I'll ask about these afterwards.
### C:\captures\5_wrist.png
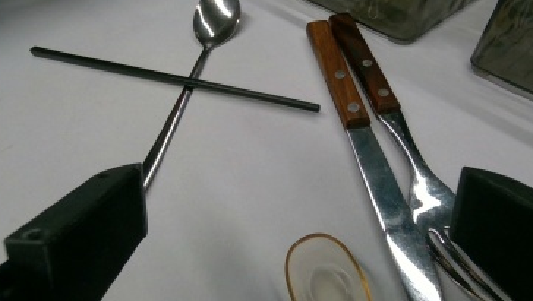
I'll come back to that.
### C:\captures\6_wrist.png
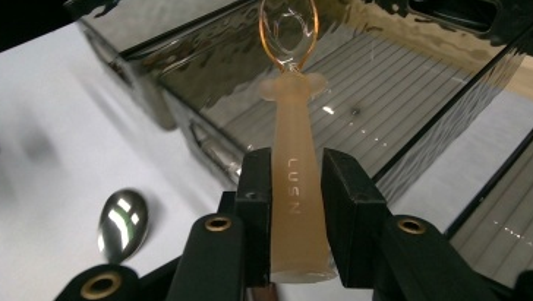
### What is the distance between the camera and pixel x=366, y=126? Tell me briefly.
Measured from the camera, pixel x=366, y=126 is 264 mm away.

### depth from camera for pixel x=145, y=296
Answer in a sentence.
Relative to the camera, pixel x=145, y=296 sits at a depth of 61 mm.

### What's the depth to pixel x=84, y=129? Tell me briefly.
Along the camera's viewing axis, pixel x=84, y=129 is 301 mm out.

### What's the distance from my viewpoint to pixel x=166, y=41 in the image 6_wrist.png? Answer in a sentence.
Measured from the camera, pixel x=166, y=41 in the image 6_wrist.png is 383 mm away.

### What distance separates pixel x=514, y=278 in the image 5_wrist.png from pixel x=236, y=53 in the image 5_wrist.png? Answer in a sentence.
distance from pixel x=514, y=278 in the image 5_wrist.png to pixel x=236, y=53 in the image 5_wrist.png is roughly 196 mm

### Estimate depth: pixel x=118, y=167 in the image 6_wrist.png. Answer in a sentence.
The distance between the lens and pixel x=118, y=167 in the image 6_wrist.png is 265 mm.

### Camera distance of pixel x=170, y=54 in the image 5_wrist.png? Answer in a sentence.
Pixel x=170, y=54 in the image 5_wrist.png lies at roughly 232 mm from the camera.

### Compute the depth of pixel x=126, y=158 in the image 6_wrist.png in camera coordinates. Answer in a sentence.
Along the camera's viewing axis, pixel x=126, y=158 in the image 6_wrist.png is 270 mm out.

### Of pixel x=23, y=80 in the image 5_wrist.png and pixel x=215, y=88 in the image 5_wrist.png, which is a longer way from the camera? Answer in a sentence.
Measured from the camera, the farther of pixel x=23, y=80 in the image 5_wrist.png and pixel x=215, y=88 in the image 5_wrist.png is pixel x=23, y=80 in the image 5_wrist.png.

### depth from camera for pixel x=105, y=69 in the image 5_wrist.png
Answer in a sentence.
The estimated depth of pixel x=105, y=69 in the image 5_wrist.png from the camera is 228 mm.

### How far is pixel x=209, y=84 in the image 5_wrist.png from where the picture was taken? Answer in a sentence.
Pixel x=209, y=84 in the image 5_wrist.png is at a depth of 200 mm.

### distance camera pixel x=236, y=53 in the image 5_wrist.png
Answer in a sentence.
The photo places pixel x=236, y=53 in the image 5_wrist.png at a depth of 223 mm.

